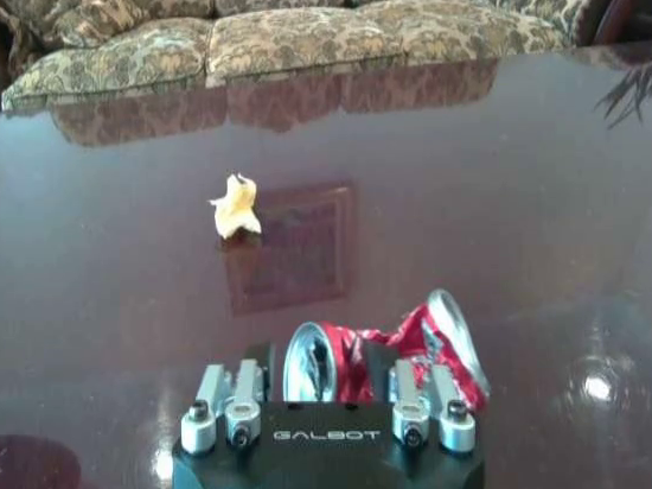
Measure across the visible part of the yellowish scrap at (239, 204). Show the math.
Physical size: about 4.1 cm
Endpoints: (214, 208), (254, 203)
Size in the image = sqrt((254 - 214)^2 + (208 - 203)^2) = 40 px
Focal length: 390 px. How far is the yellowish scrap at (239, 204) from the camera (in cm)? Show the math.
Distance from the camera = focal length * physical size / size in the image = 390 * 4.1 / 40 = 40.0 cm
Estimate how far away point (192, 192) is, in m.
0.466
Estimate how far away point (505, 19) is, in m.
1.181
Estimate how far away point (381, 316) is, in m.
0.316
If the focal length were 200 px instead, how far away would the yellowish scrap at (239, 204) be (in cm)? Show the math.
Distance from the camera = focal length * physical size / size in the image = 200 * 4.1 / 40 = 20.5 cm
